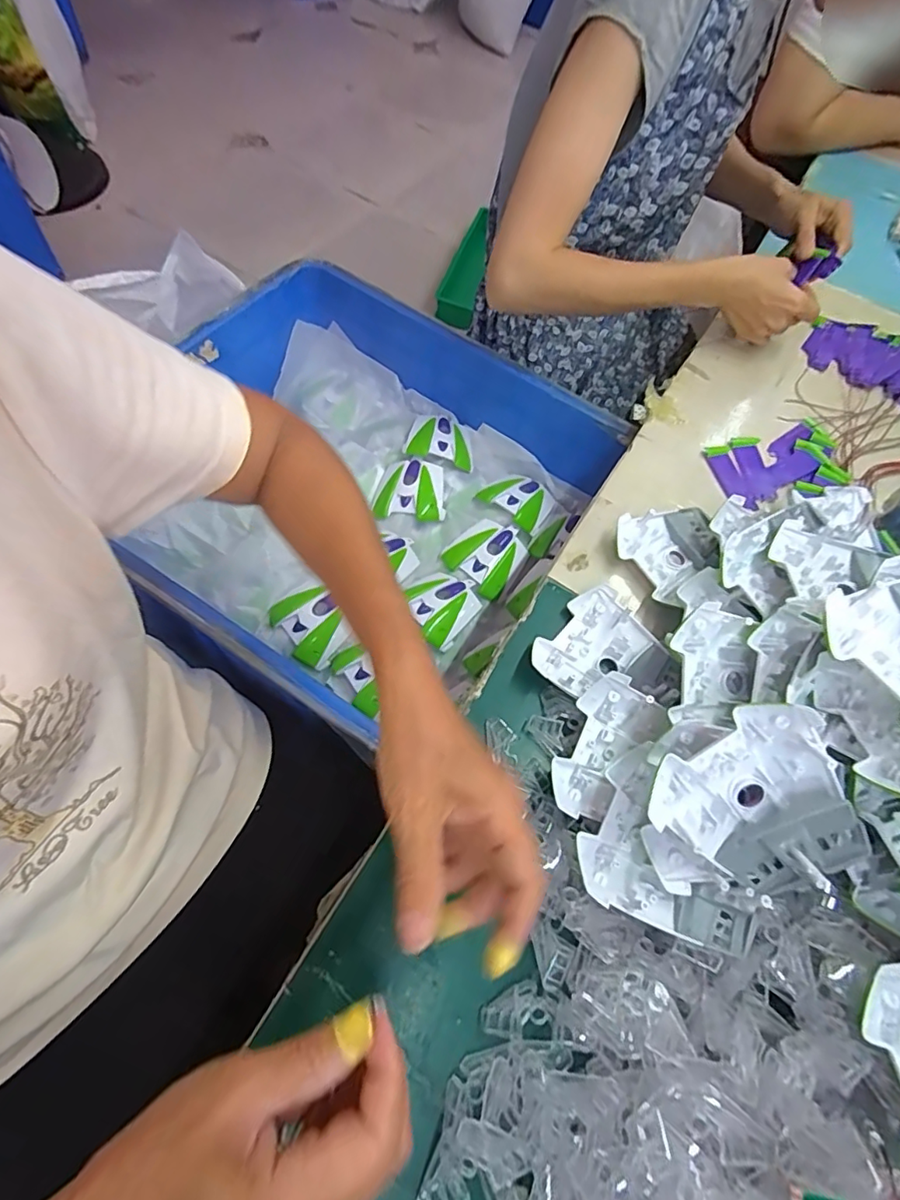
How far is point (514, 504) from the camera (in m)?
0.721
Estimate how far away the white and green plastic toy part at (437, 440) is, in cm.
75.6
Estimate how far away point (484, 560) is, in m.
0.680
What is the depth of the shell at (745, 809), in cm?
30.9
